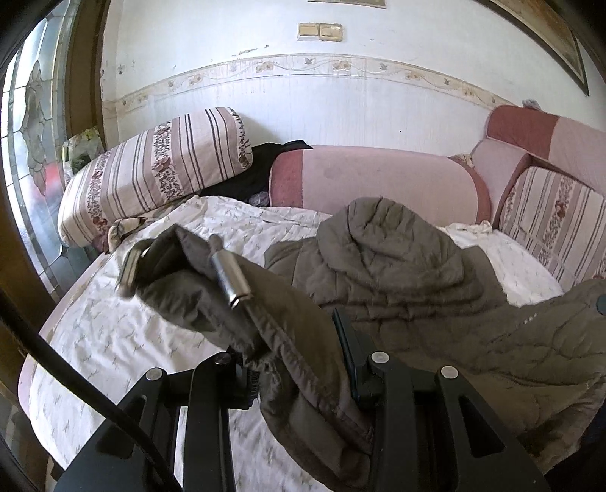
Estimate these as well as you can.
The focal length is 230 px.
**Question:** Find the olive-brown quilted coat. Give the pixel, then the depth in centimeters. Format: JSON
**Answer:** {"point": [398, 272], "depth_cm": 35.2}

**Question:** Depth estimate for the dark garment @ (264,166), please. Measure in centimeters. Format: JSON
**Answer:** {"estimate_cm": 74.4}

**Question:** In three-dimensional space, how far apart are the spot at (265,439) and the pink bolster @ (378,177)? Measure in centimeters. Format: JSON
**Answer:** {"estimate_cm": 69.6}

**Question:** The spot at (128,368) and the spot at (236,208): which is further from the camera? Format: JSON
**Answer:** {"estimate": "spot at (236,208)"}

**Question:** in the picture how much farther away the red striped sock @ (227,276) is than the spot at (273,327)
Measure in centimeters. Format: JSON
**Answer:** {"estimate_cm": null}

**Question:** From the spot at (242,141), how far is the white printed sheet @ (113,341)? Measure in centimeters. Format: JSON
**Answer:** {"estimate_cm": 61.4}

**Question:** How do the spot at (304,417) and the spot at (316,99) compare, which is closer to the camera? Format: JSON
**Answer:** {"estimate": "spot at (304,417)"}

